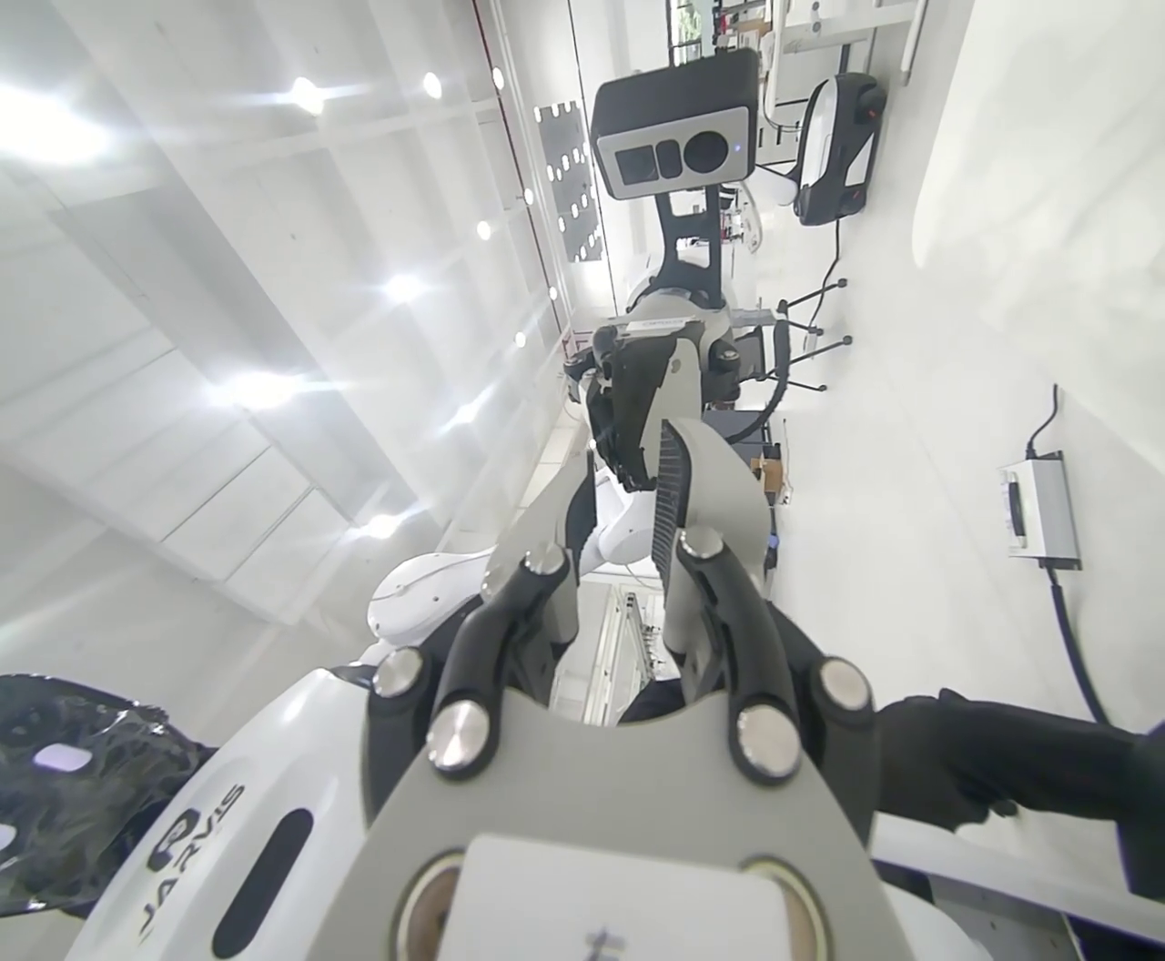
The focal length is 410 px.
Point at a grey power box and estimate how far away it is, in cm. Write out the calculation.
Position in the image: (1041, 529)
Edge pixels: (1028, 460), (1045, 560)
Apparent size = sqrt((1045 - 1028)**2 + (560 - 460)**2) = 101 px
Real size ~ 24.0 cm
Depth = focal length * real size / apparent size = 410 * 24.0 / 101 = 97.4 cm
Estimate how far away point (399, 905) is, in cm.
4.5
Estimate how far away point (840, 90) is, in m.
2.08
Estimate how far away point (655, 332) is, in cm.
19.7
